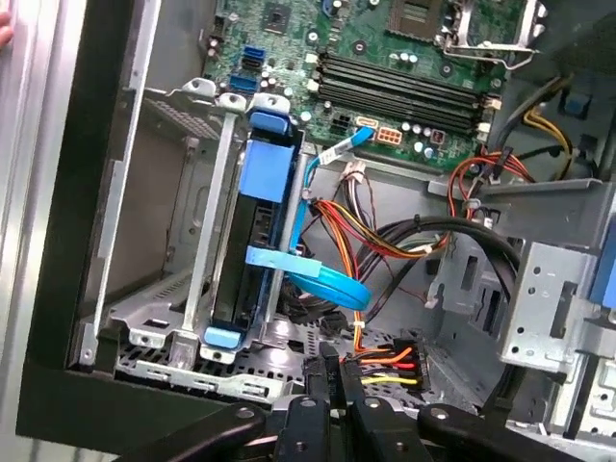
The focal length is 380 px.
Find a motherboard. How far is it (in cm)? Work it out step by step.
Pixel: (353, 63)
Edges: (207, 40), (498, 94)
Apparent size = sqrt((498 - 207)^2 + (94 - 40)^2) = 296 px
Actual size: about 24.2 cm
Depth = focal length * actual size / apparent size = 380 * 24.2 / 296 = 31.1 cm
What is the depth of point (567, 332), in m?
0.19
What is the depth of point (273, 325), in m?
0.27
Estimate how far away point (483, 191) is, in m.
0.30
